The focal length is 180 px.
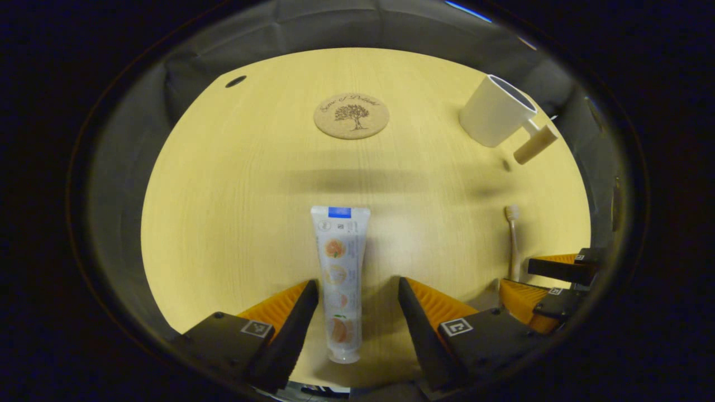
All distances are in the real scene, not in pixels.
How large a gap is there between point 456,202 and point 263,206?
216 mm

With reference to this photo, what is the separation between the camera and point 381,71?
260 millimetres

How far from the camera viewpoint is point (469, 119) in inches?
7.74

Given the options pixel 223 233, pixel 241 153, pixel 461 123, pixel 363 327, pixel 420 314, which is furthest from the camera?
pixel 461 123

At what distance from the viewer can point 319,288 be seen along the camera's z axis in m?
0.15

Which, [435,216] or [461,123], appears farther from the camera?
[461,123]

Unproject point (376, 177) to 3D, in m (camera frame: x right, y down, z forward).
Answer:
(0.020, -0.034, 0.189)

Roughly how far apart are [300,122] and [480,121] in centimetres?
25.0

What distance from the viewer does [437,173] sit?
19.3 cm

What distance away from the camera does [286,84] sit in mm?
241

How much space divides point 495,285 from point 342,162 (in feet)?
0.85

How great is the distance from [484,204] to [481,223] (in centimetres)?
2.7

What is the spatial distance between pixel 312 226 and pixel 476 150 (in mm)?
248

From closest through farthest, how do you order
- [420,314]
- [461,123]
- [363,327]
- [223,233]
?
[420,314] < [363,327] < [223,233] < [461,123]

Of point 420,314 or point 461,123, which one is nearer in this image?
point 420,314

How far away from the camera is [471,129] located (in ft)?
0.67

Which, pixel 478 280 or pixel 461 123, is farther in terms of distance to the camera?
pixel 461 123

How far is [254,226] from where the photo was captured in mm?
169

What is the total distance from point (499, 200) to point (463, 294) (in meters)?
0.14

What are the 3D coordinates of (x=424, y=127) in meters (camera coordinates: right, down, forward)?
(0.093, -0.121, 0.214)

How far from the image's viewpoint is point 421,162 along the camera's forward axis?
0.644 feet

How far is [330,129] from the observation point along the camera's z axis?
20.2 centimetres

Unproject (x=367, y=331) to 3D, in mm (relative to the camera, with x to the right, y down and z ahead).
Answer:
(10, 149, 142)
